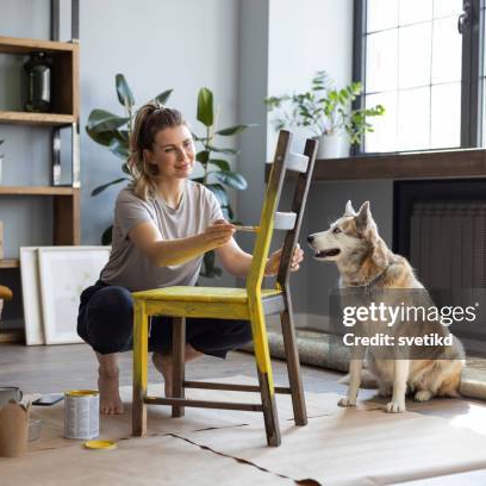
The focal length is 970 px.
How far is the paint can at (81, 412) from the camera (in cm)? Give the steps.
Edge pixels: (81, 389), (81, 440)
True size ≈ 13.8 cm
Size in the image = 440 - 389 = 51 px
Distance = focal length · true size / size in the image = 970 · 13.8 / 51 = 262.5 cm
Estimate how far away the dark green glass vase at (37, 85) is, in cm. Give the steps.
Edge pixels: (37, 52), (37, 112)
True size ≈ 30.8 cm
Size in the image = 112 - 52 = 60 px
Distance = focal length · true size / size in the image = 970 · 30.8 / 60 = 497.9 cm
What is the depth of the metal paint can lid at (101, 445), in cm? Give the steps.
Edge pixels: (83, 445), (116, 445)
True size ≈ 8.7 cm
Size in the image = 116 - 83 = 33 px
Distance = focal length · true size / size in the image = 970 · 8.7 / 33 = 255.7 cm
